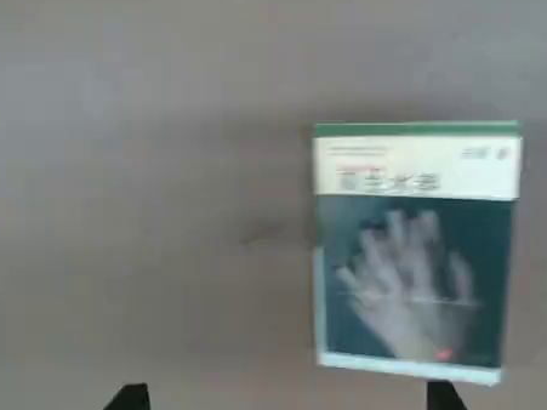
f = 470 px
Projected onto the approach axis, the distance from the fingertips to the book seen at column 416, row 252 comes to 26.3 cm.
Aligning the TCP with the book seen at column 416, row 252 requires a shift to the right.
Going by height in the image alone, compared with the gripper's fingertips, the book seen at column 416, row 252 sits higher.
